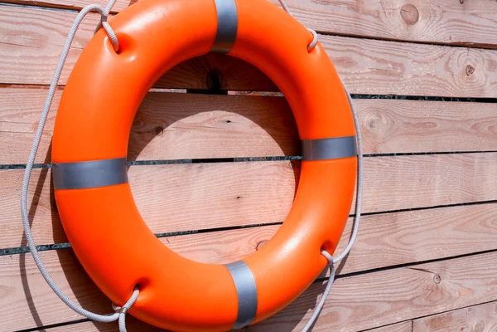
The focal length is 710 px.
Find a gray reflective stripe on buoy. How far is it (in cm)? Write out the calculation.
Position in the image: (89, 173)
Edge pixels: (54, 177), (127, 171)
Apparent size = √((127 - 54)² + (177 - 171)²) = 73 px
Physical size ≈ 14.5 cm
Depth = focal length × physical size / apparent size = 710 × 14.5 / 73 = 141.0 cm
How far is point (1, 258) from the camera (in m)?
1.45
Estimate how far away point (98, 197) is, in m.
1.40
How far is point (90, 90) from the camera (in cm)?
140.2
